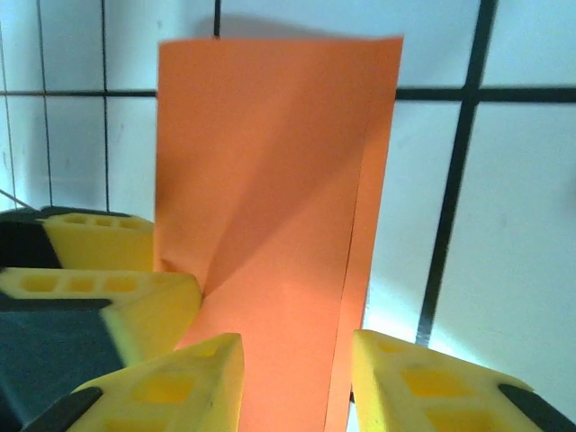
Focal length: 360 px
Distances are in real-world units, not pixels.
How distant is point (396, 410) from point (420, 249)?

54 mm

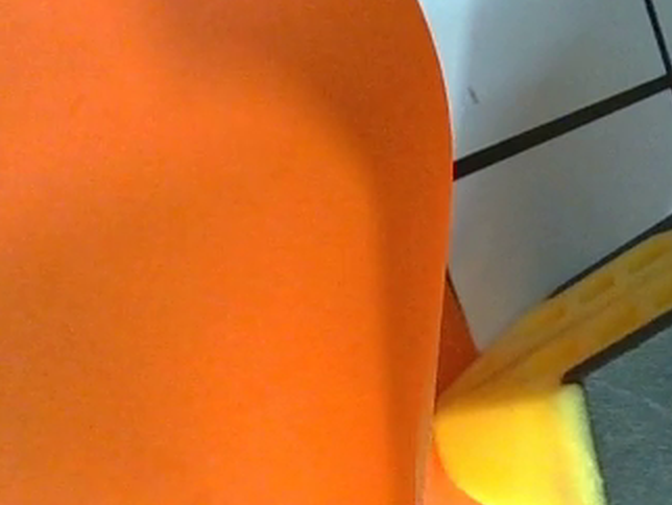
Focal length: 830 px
How distant is point (293, 161) from point (97, 337)?

46 mm

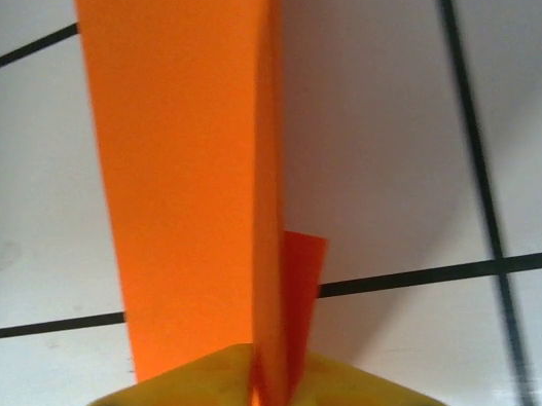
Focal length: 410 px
How distant is point (498, 232) from point (458, 242)?

10 mm

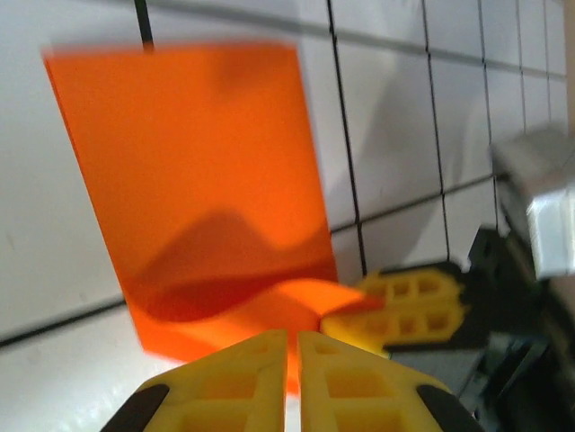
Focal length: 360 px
How distant is point (430, 390) from point (78, 119)?

118 mm

